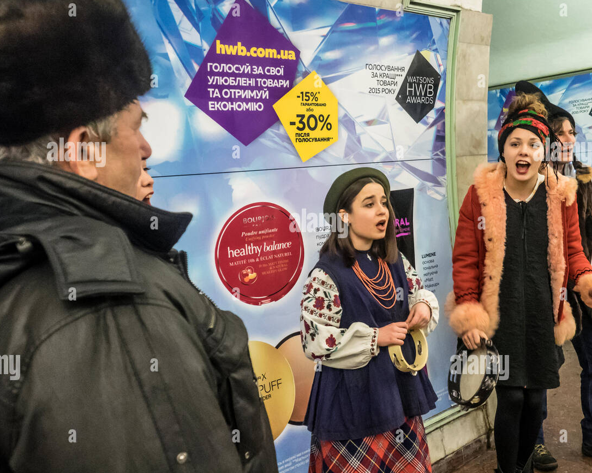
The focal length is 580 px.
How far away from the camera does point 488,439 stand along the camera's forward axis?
3524 millimetres

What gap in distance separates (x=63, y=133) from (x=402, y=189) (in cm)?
210

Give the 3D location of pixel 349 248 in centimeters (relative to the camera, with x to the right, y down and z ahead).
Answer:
(22, 5, 235)

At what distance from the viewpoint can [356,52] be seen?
2.67m

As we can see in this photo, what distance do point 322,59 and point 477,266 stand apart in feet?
3.88

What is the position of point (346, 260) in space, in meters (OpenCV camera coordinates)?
(0.20, 0.10, 2.34)

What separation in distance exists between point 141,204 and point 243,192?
1187 millimetres

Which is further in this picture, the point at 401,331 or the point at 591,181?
the point at 591,181

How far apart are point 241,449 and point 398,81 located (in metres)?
2.16

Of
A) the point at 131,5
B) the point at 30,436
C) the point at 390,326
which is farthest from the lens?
the point at 390,326

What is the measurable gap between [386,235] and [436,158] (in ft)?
3.04

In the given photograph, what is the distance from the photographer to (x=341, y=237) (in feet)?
7.85

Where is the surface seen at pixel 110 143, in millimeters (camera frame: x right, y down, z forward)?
(-378, -189, 1202)

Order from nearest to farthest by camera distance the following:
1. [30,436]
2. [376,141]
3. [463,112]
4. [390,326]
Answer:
1. [30,436]
2. [390,326]
3. [376,141]
4. [463,112]

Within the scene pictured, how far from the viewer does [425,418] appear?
3.17m

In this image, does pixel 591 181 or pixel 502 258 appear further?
pixel 591 181

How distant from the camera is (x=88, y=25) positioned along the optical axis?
3.80ft

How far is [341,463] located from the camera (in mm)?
2290

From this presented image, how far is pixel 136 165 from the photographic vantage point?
4.14ft

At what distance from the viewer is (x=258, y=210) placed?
2335 millimetres

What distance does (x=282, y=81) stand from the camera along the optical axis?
2.38 m

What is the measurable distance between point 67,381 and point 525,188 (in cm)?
228

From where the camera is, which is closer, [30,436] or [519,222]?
[30,436]
